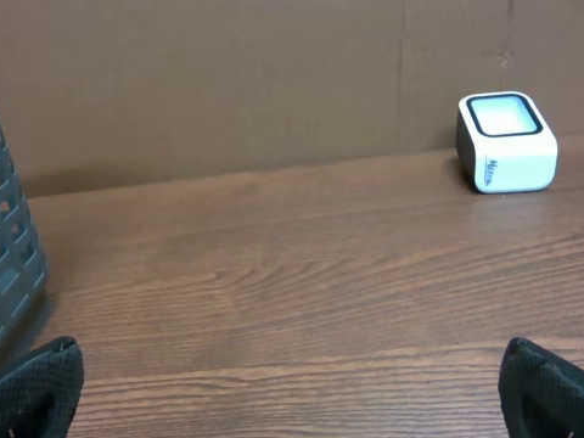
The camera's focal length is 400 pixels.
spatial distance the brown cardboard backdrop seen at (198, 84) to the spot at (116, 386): 43.3 cm
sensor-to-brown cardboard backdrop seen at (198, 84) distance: 58.1 cm
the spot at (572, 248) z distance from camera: 37.6 cm
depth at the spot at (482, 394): 25.9 cm
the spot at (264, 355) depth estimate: 30.7 cm
